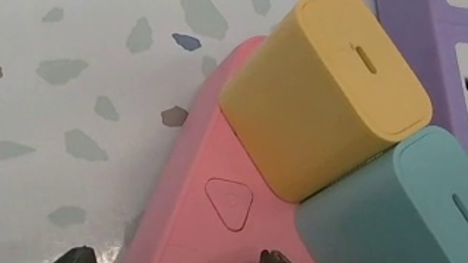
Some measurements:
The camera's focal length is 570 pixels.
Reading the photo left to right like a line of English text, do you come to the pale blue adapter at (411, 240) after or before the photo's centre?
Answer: after
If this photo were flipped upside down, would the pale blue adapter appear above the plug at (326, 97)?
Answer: yes
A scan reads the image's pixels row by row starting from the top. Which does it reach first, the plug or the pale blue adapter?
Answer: the plug
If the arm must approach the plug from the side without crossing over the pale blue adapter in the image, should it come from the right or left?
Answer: left
